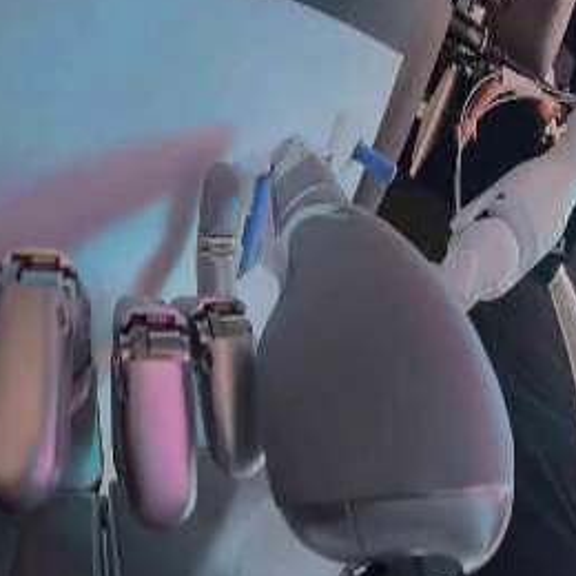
Q1. What's the z-distance of the surface at (140, 258) from the camera?
A: 56mm
B: 112mm
C: 223mm
A1. B

Q2. Which object lies further away from the lens, the surface at (165, 140) or the slim blue bar @ (260, 222)?
A: the surface at (165, 140)
B: the slim blue bar @ (260, 222)
A2. B

Q3. Depth of the surface at (302, 76) from the viewer?
A: 230mm
B: 148mm
A3. B

Q4. Which is farther from the spot the photo was taken from, the surface at (499, 224) or the surface at (156, 269)?
A: the surface at (499, 224)
B: the surface at (156, 269)
A4. A

